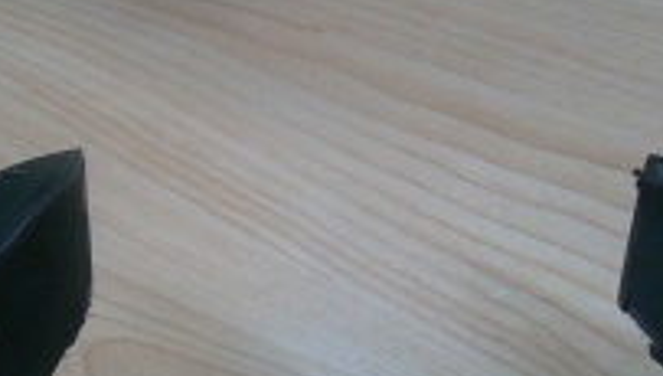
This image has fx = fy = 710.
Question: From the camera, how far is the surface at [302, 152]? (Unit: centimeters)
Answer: 19.9

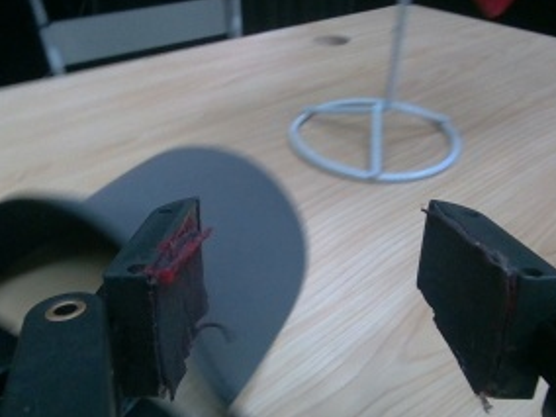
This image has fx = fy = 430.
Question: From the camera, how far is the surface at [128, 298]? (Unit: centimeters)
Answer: 7.0

